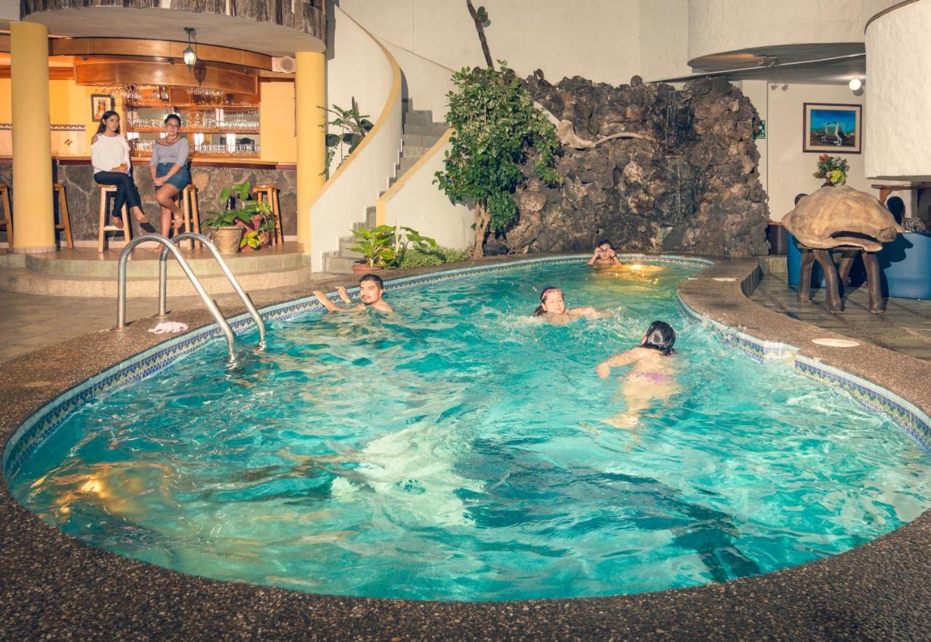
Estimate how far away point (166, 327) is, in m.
7.629
